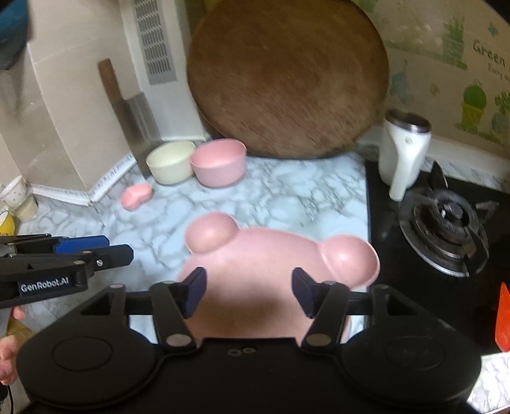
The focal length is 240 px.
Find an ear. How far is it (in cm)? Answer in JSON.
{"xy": [211, 230], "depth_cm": 32.3}
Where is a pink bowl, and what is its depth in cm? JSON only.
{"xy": [229, 153], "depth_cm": 50.3}
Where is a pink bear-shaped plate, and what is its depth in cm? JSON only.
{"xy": [248, 299], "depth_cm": 26.7}
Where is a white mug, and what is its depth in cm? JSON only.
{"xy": [406, 131], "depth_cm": 30.6}
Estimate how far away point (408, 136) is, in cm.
30.4
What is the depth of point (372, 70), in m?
0.316
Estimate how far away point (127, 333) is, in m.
0.055
